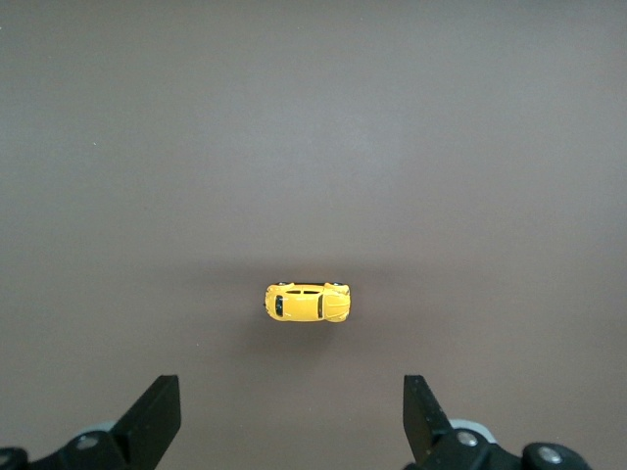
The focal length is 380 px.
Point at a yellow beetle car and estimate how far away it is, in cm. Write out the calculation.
Position in the image: (290, 301)
Edge pixels: (265, 302), (350, 302)
Size in the image = 350 − 265 = 85 px
Real size ≈ 10.5 cm
Distance = focal length × real size / size in the image = 380 × 10.5 / 85 = 46.9 cm
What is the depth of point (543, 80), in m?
0.458
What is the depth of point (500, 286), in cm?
48.7
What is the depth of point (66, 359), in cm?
50.1
